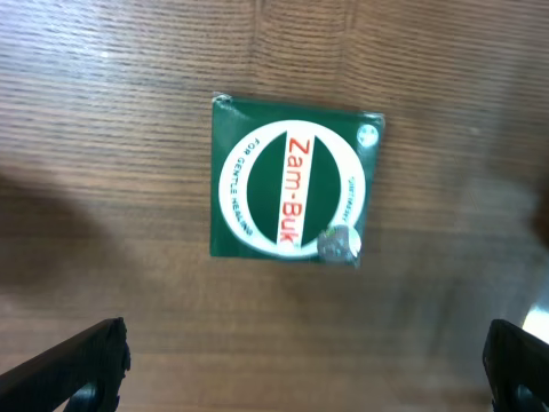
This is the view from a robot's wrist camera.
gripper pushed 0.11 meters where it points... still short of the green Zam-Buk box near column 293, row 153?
no
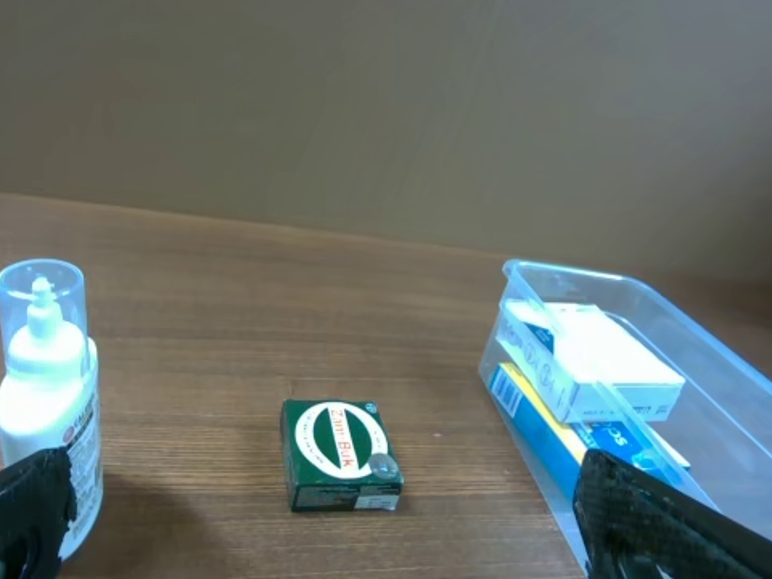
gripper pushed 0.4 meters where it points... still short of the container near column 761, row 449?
no
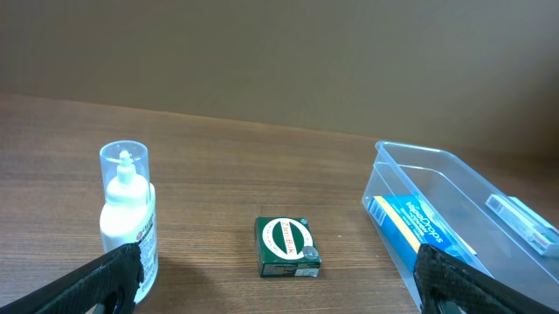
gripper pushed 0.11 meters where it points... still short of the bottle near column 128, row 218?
no
